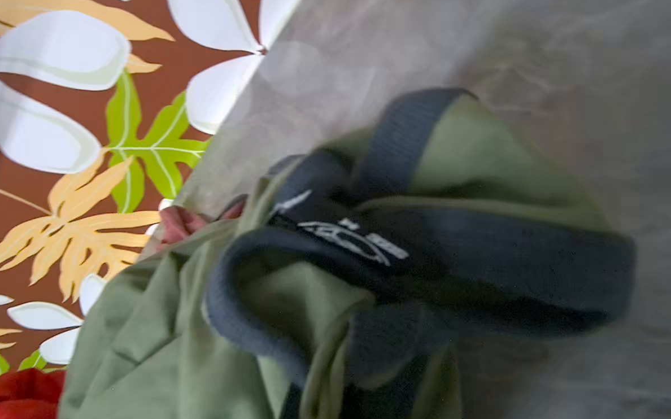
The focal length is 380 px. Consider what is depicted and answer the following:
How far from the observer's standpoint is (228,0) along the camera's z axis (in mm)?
367

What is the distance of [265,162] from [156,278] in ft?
0.459

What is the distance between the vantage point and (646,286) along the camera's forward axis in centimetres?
12.7

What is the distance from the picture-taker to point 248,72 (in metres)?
0.424

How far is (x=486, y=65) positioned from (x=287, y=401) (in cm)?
17.0

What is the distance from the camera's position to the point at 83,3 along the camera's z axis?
0.325 m

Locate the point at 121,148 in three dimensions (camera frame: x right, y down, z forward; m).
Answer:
(-0.252, -0.067, 0.430)

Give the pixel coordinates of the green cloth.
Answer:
(171, 378)

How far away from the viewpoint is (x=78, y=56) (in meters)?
0.352

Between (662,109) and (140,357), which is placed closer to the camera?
(662,109)

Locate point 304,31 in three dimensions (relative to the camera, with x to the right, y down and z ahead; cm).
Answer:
(-2.9, -15.0, 33.2)

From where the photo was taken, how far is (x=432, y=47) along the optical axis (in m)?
0.217

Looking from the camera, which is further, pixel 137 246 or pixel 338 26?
pixel 137 246

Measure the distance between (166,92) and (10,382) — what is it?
0.279 meters

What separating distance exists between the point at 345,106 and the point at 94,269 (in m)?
0.475

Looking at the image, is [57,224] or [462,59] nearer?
[462,59]

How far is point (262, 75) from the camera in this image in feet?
1.216

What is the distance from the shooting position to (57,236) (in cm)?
48.0
